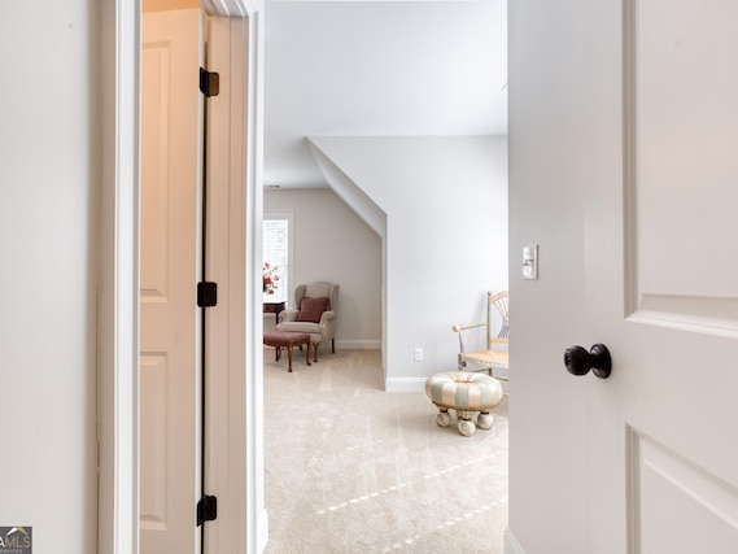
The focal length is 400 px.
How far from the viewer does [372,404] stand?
356 centimetres

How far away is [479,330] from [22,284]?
12.7ft

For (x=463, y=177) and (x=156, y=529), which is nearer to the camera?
(x=156, y=529)

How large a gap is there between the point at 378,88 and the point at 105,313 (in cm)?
281

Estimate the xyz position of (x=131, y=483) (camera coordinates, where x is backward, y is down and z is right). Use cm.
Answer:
(-69, 36, -41)

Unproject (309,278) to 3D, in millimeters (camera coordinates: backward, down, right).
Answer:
(-6372, 19, -943)

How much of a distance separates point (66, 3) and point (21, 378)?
524 mm

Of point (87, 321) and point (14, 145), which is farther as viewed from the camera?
point (87, 321)

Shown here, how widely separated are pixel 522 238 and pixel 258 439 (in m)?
1.21

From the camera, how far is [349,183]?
4193mm

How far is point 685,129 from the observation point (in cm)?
58

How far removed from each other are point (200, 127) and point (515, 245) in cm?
119

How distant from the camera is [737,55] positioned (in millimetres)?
499

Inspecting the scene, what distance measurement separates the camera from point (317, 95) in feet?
10.1

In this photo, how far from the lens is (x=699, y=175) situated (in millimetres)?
557

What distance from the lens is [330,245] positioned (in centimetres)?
636

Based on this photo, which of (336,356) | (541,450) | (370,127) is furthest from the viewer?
(336,356)

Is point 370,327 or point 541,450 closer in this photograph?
point 541,450

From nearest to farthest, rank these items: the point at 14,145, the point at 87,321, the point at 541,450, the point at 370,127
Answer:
the point at 14,145
the point at 87,321
the point at 541,450
the point at 370,127

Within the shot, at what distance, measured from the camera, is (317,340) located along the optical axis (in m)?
5.23

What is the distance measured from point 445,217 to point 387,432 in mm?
2122

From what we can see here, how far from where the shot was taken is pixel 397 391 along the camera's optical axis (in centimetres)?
394

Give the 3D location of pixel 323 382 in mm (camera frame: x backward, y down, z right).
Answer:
(-4288, 1113, -483)
